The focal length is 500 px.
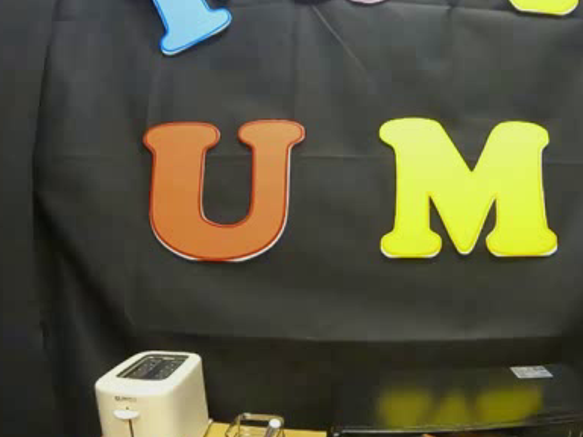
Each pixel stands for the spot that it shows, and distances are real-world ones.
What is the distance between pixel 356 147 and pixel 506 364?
0.510 m

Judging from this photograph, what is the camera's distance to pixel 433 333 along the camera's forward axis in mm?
782

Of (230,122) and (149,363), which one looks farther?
(230,122)

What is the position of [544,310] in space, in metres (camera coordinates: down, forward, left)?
(0.180, 0.756, -0.443)

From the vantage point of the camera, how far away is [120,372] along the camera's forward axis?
652 mm

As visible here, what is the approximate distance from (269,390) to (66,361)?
442 mm

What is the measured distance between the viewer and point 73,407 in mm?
890

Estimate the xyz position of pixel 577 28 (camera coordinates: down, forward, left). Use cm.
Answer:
(-44.9, 79.2, -57.5)

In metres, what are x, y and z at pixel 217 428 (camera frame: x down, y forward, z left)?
(0.411, 0.762, 0.131)

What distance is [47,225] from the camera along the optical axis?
908 mm

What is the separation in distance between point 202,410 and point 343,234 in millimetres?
409

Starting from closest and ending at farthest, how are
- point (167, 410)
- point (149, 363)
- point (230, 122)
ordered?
point (167, 410) → point (149, 363) → point (230, 122)

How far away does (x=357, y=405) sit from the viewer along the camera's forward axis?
0.471 metres

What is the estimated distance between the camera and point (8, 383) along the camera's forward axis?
0.800 m

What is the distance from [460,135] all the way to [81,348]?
862 millimetres

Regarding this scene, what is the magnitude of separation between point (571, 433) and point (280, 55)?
0.813m

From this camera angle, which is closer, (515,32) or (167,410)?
(167,410)

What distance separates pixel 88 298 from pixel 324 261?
468mm

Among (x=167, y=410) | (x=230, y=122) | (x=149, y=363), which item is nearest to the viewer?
(x=167, y=410)

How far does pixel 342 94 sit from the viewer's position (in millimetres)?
841

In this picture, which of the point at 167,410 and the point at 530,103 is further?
the point at 530,103

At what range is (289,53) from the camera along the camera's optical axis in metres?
0.856

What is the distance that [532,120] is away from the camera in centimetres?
79.6
